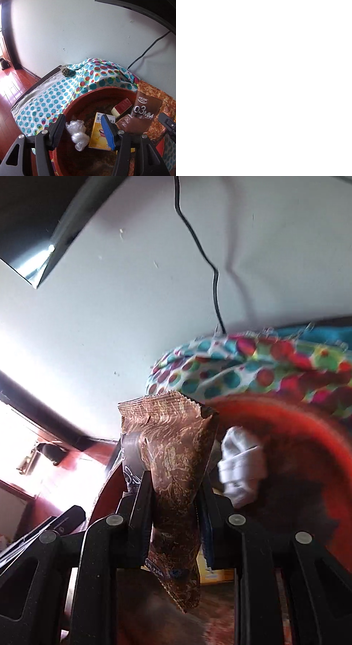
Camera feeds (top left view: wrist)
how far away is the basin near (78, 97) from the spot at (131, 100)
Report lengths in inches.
approximately 7.2 inches
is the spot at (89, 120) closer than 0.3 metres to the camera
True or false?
true
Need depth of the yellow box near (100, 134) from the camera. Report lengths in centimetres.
approximately 15.9 centimetres
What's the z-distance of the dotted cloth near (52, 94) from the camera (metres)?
approximately 0.423 metres
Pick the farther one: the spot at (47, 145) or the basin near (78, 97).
the basin near (78, 97)
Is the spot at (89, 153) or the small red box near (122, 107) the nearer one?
the spot at (89, 153)
